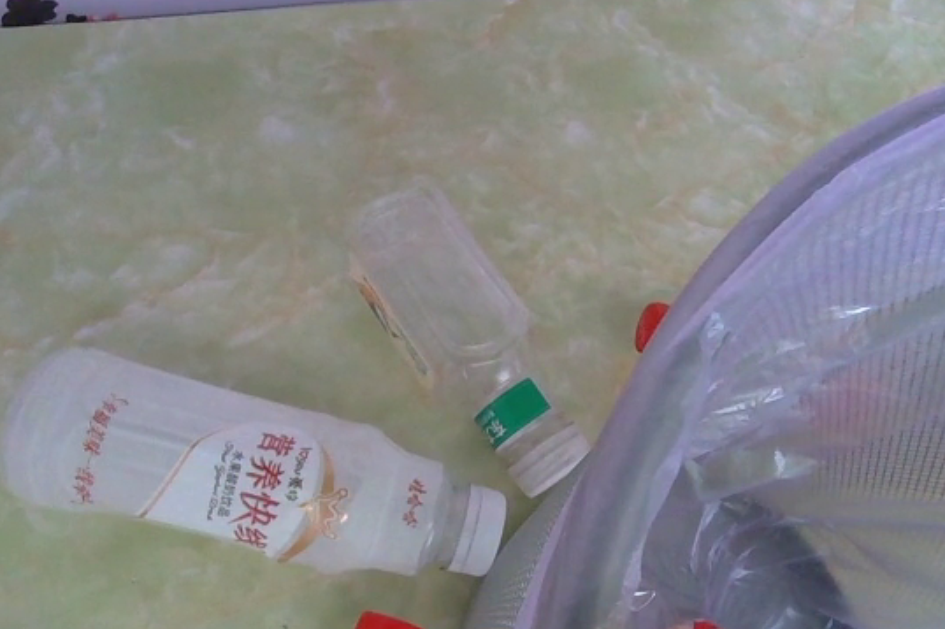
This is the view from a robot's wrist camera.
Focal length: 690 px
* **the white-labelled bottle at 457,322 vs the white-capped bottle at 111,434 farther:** The white-labelled bottle
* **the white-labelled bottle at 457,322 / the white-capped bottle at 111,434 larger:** The white-capped bottle
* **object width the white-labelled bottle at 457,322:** 6.2 centimeters
